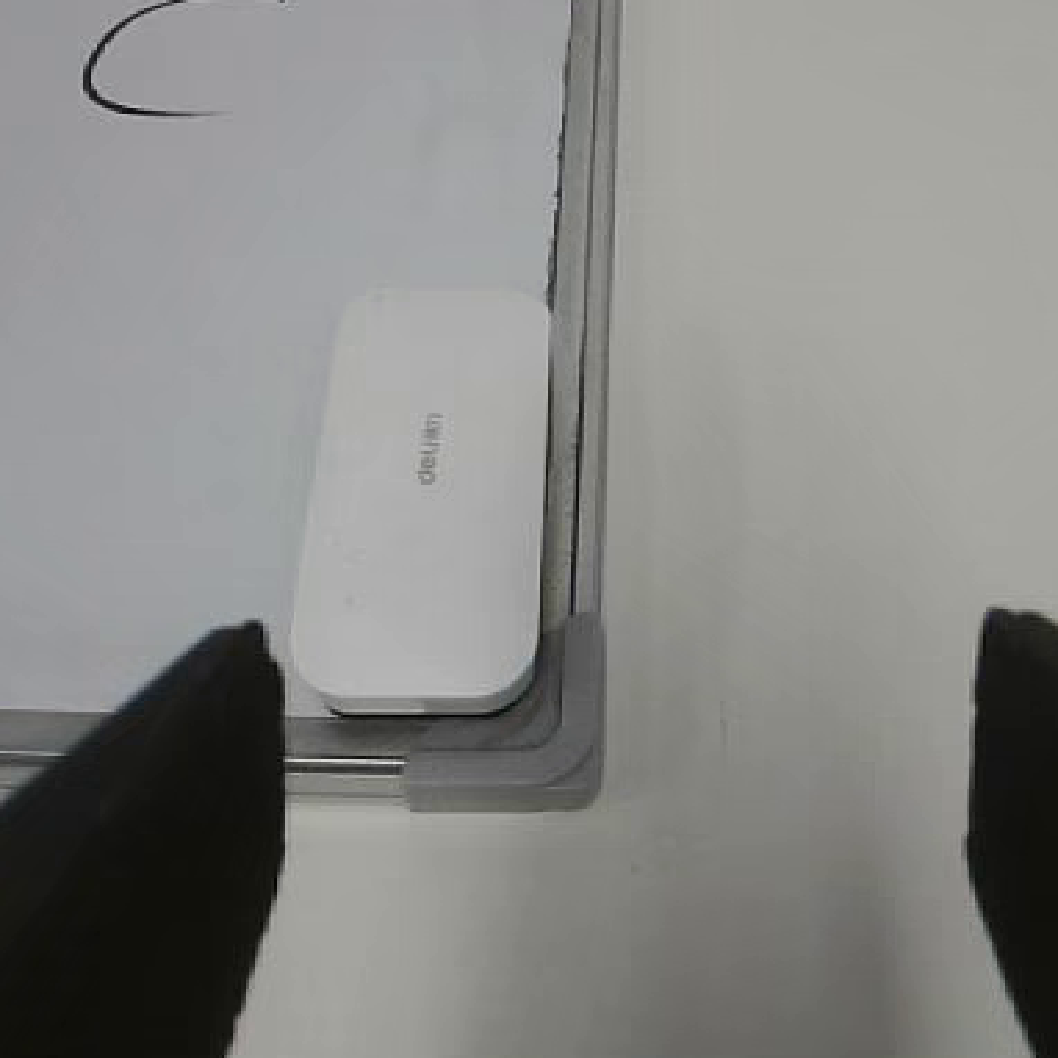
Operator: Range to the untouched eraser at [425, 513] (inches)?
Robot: 13.7 inches
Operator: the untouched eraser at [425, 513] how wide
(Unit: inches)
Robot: 2.4 inches
